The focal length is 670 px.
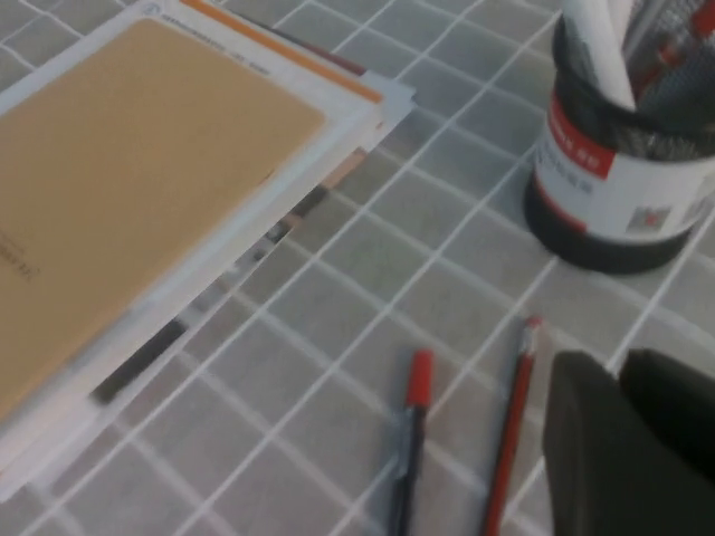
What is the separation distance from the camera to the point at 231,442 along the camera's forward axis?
0.967 ft

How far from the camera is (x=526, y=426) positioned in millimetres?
293

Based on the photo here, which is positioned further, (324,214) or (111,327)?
(324,214)

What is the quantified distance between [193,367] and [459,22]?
0.283 meters

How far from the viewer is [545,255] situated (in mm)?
342

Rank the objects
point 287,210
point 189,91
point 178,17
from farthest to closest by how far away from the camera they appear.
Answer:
point 178,17 > point 189,91 > point 287,210

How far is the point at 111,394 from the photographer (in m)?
0.308

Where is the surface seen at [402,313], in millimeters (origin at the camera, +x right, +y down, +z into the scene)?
(26, 18, 327)

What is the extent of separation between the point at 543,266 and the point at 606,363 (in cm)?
5.7

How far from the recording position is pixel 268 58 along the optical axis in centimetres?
40.2

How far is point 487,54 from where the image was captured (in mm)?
425

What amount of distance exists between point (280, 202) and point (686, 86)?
194mm

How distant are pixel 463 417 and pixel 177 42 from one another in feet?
0.921

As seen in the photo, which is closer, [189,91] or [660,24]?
[660,24]

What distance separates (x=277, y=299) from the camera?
1.099ft

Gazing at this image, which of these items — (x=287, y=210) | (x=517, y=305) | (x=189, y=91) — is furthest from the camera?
(x=189, y=91)

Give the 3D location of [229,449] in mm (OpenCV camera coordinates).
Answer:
(-51, 75, 293)

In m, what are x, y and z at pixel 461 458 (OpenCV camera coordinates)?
(0.048, 0.077, 0.286)

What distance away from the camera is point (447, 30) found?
439 millimetres

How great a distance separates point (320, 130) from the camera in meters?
0.367

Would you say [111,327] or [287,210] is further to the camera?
[287,210]

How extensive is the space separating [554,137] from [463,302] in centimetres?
8.7

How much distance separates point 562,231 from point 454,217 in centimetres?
5.8
